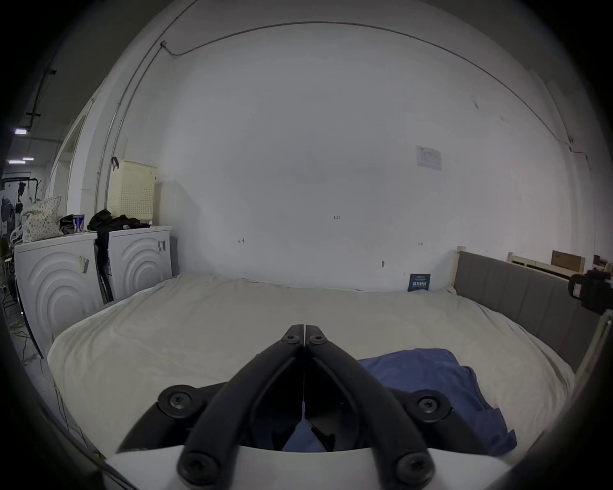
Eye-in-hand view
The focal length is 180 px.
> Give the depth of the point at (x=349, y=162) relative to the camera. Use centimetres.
110.1 cm
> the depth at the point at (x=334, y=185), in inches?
44.5 in
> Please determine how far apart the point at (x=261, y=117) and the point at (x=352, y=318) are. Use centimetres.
143.0 cm
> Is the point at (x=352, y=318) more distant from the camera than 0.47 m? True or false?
true
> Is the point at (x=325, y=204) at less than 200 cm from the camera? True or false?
true
